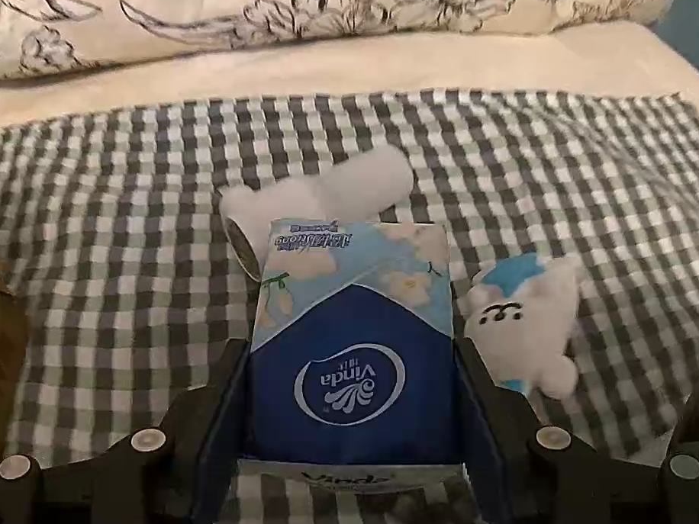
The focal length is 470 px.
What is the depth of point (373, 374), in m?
0.104
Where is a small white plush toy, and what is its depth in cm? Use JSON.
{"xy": [520, 306], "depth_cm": 17.9}
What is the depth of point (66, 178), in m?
0.259
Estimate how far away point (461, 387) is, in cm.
10.0
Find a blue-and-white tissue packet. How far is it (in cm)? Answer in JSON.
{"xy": [350, 343], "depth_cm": 10.9}
